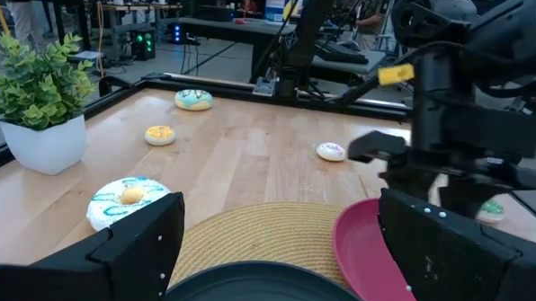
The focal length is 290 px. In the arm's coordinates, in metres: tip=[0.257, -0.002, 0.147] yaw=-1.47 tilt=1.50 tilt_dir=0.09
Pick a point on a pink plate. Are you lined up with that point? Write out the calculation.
Pink plate: pixel (369, 268)
Where the gripper would land if it went straight down: below the image
Offset right in the image ~ 0.123 m
Offset up in the image ~ 0.119 m
Image right, in the arm's axes = (cos(yaw), sin(yaw)) = (cos(-1.47), sin(-1.47)) = (0.101, -0.995)
Image up, in the arm's axes = (-sin(yaw), cos(yaw)) = (0.995, 0.101)
Move = offset right * image right + offset up * image up = 0.123 * (0.101, -0.995) + 0.119 * (0.995, 0.101) = (0.131, -0.110) m
Target = tip + move = (0.257, -0.002) + (0.131, -0.110) = (0.388, -0.112) m
Distance to move = sqrt(0.131**2 + (-0.110)**2) = 0.171 m
Lined up (within 0.02 m)? 0.171 >= 0.02, so no
